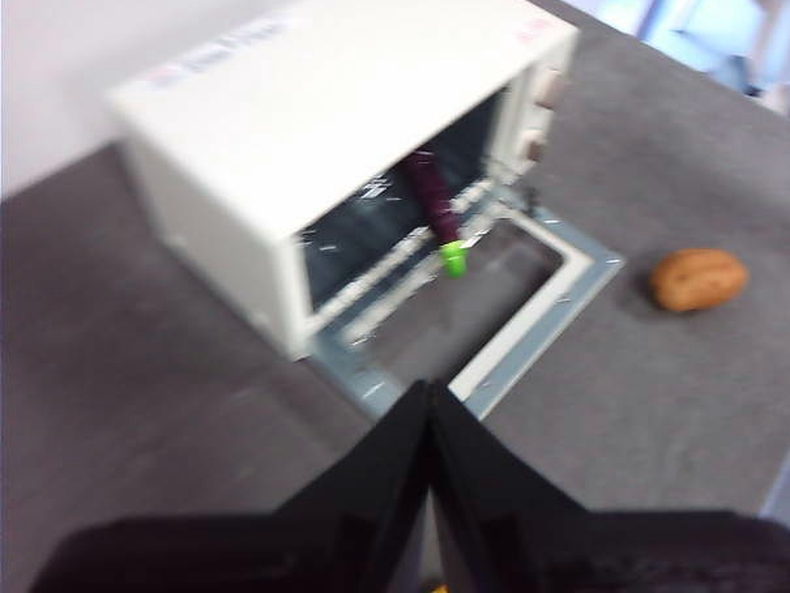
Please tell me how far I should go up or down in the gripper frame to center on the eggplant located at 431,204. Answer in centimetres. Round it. down by 5 cm
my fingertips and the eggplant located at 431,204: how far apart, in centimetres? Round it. 43 cm
